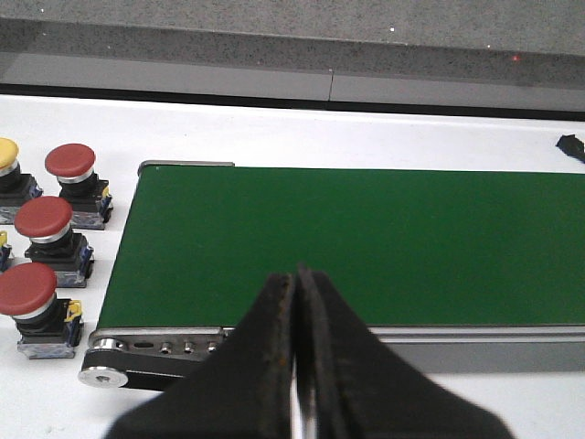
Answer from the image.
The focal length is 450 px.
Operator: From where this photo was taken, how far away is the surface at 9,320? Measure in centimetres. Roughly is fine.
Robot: Estimated at 34 centimetres.
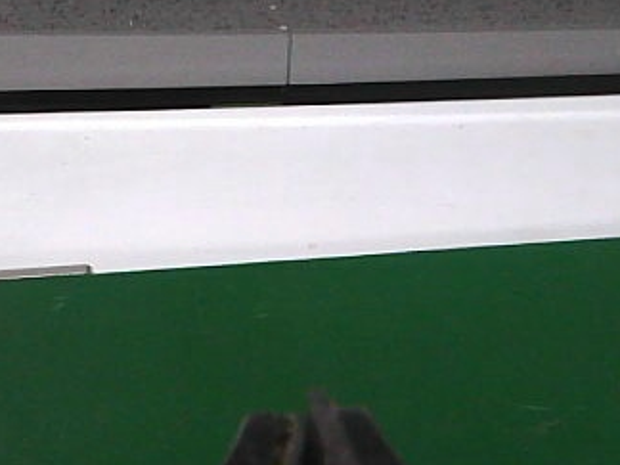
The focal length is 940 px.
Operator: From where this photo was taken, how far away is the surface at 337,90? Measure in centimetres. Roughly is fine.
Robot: Estimated at 58 centimetres.
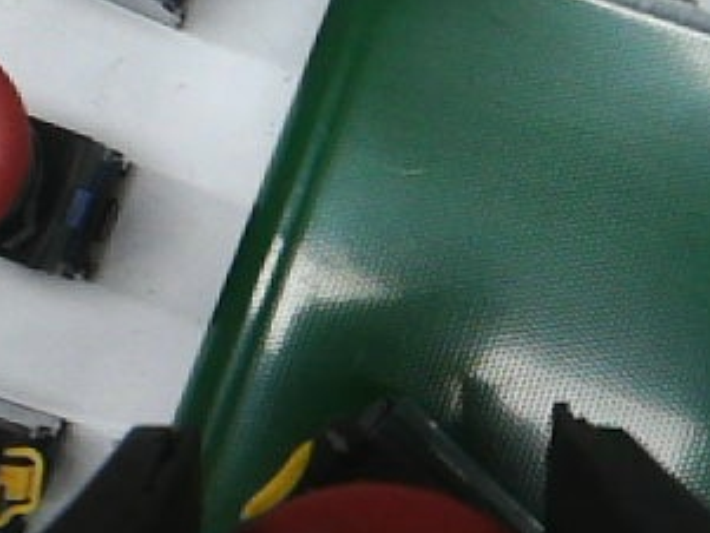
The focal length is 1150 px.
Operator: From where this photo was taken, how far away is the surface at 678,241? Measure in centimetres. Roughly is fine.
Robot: Estimated at 19 centimetres.
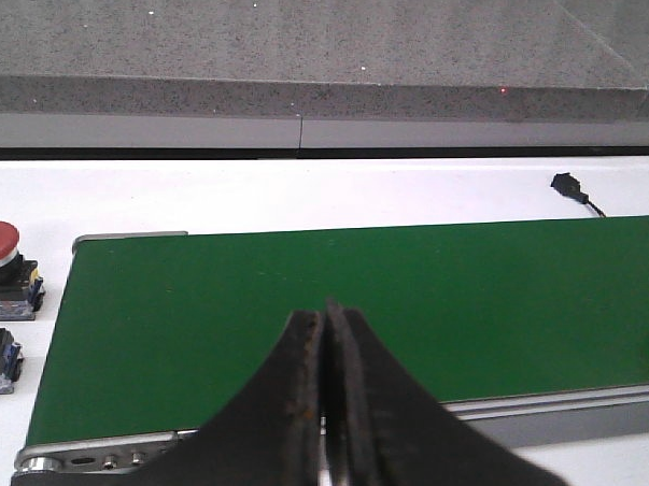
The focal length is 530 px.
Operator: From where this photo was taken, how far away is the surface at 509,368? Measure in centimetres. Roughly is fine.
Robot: Estimated at 33 centimetres.
